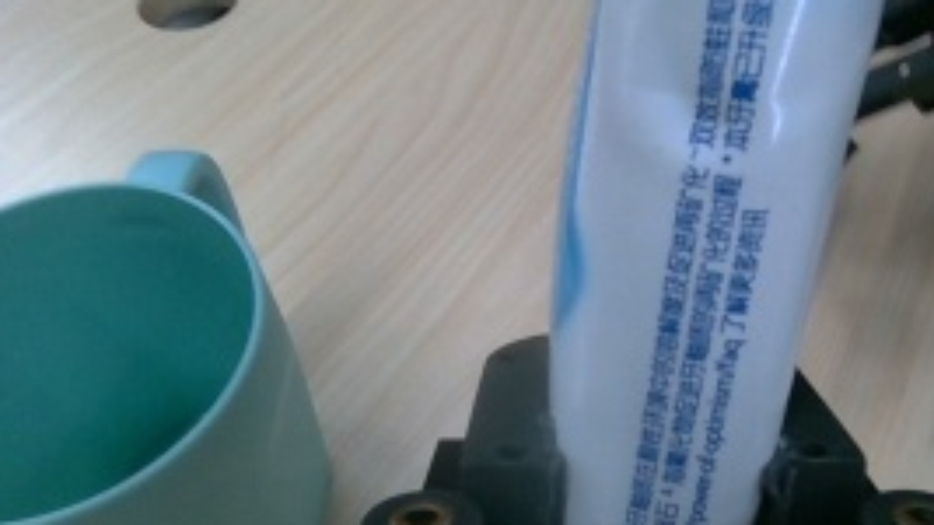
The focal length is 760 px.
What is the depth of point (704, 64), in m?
0.065
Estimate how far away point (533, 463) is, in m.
0.077
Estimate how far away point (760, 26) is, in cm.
6.4
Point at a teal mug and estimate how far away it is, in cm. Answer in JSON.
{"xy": [68, 404], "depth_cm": 20.8}
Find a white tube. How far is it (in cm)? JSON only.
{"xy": [736, 12], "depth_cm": 6.3}
